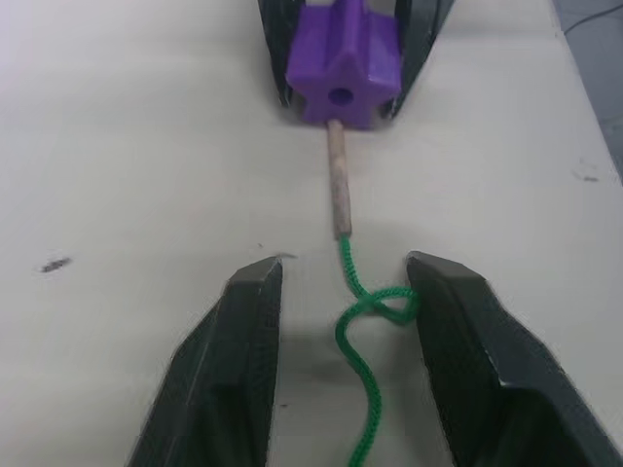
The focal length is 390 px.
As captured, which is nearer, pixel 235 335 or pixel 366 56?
pixel 235 335

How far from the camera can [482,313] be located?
0.07 meters

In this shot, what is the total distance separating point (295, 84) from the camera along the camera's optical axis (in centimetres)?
10.6

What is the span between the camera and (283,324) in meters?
0.10

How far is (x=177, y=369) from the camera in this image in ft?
0.21

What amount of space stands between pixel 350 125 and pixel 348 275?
0.05 metres

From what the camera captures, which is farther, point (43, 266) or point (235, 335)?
point (43, 266)

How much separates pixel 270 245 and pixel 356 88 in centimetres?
4.9

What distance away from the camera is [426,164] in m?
0.12

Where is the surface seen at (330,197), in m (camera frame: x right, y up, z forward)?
(0.006, 0.009, 0.112)

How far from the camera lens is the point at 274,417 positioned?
0.284 feet

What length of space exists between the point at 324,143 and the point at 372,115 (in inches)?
0.73

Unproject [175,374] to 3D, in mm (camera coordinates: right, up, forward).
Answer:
(-22, -24, 63)

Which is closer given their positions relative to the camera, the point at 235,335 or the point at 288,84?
the point at 235,335

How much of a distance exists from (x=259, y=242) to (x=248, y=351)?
46 mm

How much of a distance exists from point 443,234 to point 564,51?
0.304 feet

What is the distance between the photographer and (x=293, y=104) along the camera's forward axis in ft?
0.41

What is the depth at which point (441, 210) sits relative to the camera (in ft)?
0.36

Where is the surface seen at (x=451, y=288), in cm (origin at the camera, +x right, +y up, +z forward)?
(2.7, -1.1, 7.3)

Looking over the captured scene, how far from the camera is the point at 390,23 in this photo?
10.7 centimetres
